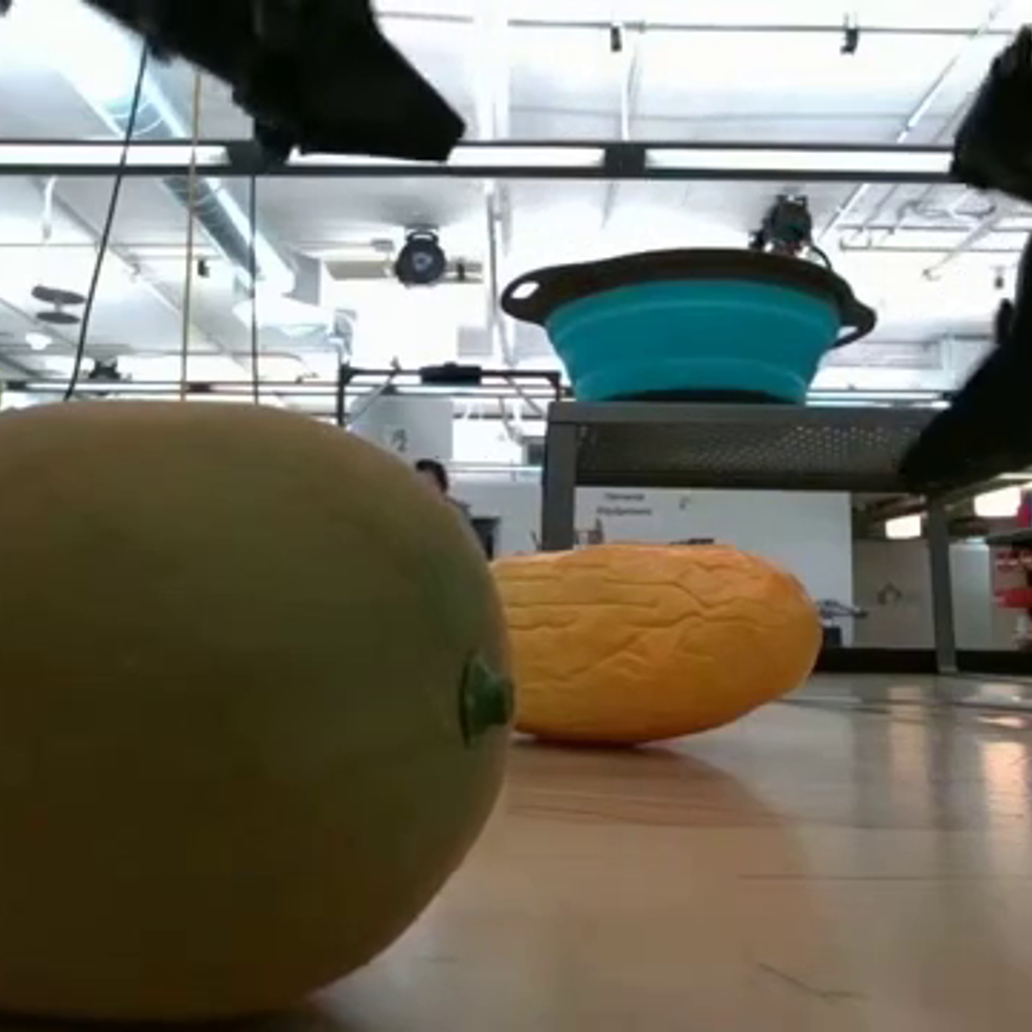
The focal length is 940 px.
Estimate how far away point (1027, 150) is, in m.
0.29
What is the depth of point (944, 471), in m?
0.29
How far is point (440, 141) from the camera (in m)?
0.47
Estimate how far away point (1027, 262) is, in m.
0.27
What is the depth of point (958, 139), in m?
0.30
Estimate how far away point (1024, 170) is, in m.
0.30
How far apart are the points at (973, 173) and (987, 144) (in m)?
0.03
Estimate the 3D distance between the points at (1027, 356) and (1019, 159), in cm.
7.1
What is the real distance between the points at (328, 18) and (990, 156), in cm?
26.8
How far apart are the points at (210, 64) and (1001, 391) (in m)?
0.36
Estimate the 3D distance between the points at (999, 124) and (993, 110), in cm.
0.5
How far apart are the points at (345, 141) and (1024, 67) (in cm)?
30.8
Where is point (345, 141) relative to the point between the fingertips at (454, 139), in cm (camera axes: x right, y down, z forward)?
-5.4, 0.0, 0.5
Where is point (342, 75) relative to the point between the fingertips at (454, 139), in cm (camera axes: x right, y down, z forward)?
-4.7, -1.0, -4.4
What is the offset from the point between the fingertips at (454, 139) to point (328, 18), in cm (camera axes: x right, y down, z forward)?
-5.0, -2.5, -6.5
